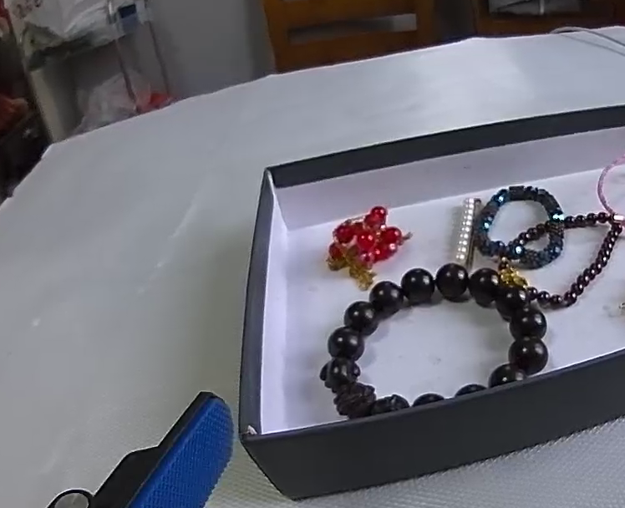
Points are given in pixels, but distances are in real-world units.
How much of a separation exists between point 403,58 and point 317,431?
0.486 m

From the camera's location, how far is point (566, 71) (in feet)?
1.378

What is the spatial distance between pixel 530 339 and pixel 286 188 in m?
0.156

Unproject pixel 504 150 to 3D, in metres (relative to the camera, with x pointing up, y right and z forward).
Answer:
(0.058, 0.105, 0.267)

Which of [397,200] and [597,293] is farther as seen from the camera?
[397,200]

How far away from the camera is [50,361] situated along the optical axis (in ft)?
0.838

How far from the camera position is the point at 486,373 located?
180mm

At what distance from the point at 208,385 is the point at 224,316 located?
0.142 ft

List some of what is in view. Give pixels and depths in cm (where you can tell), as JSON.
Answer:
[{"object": "dark blue bracelet", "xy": [520, 217]}, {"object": "black bead bracelet", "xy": [441, 342]}, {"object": "dark grey box", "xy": [566, 392], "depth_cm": 13.3}, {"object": "red bead charm", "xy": [366, 242], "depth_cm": 23.7}]

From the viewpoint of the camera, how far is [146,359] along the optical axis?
0.238 metres

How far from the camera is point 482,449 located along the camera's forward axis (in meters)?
0.148

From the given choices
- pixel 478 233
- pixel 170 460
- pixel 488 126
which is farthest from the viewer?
pixel 488 126

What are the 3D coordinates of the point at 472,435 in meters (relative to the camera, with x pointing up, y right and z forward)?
(-0.055, 0.046, 0.142)

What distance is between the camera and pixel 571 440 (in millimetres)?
149

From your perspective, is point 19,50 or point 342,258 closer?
point 342,258

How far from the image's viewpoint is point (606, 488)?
13.1cm

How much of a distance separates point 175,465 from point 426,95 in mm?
399

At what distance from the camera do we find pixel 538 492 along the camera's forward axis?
5.45 inches
